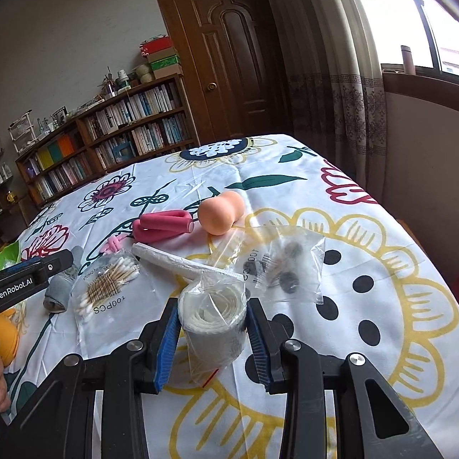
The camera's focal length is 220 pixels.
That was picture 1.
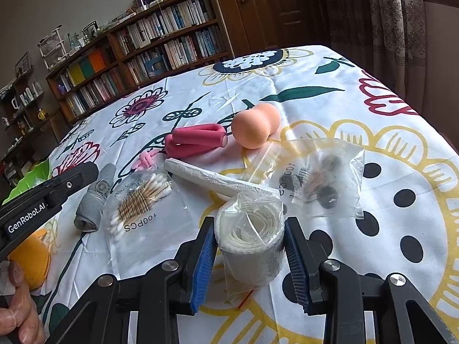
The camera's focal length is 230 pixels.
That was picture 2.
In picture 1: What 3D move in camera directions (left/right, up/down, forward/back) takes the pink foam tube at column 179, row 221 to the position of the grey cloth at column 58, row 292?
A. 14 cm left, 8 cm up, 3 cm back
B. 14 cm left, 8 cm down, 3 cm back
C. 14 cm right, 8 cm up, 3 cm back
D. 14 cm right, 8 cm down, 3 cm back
B.
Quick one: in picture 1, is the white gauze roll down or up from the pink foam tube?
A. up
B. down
B.
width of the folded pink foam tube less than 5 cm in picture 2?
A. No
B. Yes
B.
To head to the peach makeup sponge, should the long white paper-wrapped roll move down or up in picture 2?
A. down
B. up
B.
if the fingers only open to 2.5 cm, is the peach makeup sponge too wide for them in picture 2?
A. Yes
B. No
A.
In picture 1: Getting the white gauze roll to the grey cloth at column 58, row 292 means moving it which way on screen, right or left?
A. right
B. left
B.
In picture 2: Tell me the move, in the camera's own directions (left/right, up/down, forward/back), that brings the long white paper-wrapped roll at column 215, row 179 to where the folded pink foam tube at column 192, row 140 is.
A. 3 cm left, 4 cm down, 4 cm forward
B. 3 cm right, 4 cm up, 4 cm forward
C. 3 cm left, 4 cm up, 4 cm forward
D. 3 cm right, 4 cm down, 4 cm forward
C.
